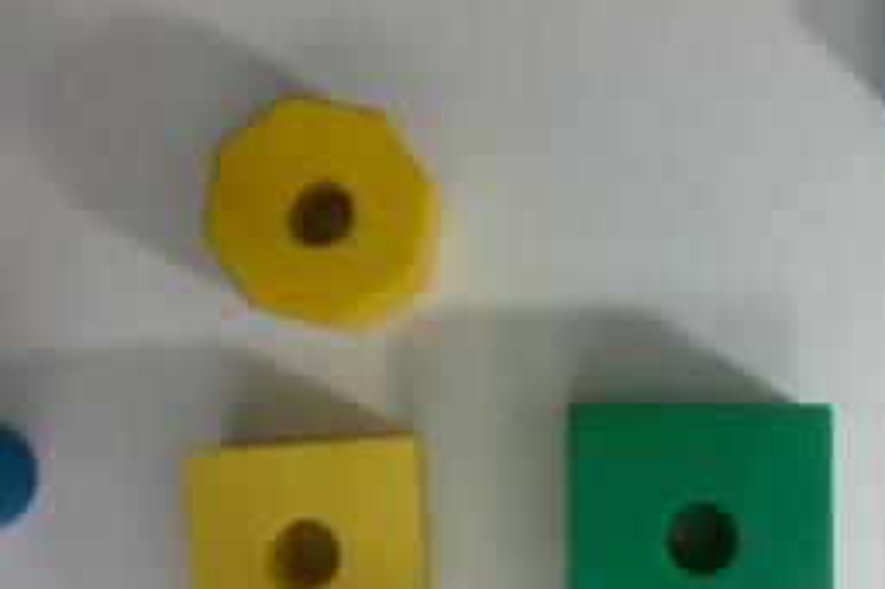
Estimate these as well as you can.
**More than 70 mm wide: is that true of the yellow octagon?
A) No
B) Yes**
A

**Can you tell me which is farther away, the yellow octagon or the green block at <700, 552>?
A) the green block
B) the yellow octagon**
B

